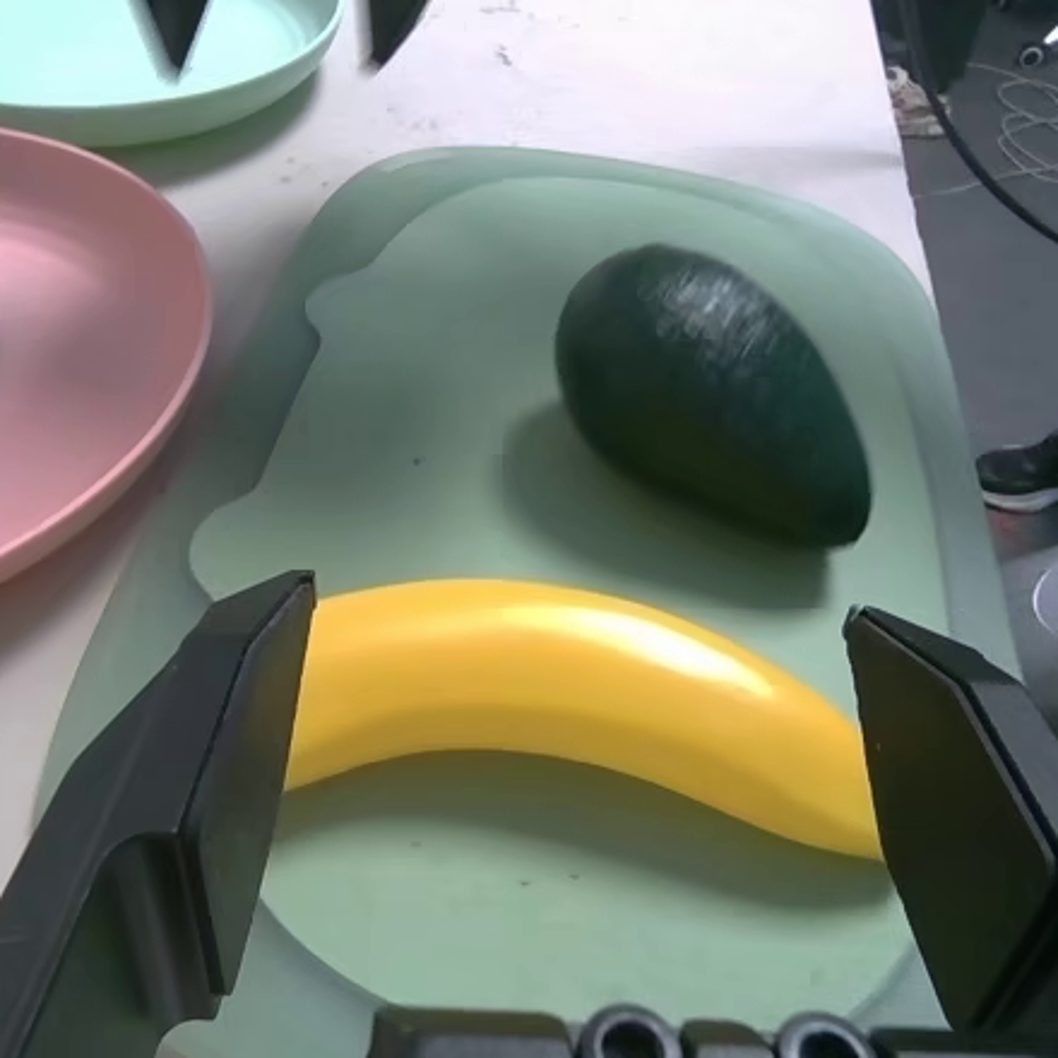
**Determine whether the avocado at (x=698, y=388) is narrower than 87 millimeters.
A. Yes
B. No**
A

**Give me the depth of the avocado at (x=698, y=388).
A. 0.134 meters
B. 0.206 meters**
B

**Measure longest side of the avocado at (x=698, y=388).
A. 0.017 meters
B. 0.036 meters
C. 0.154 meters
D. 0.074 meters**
D

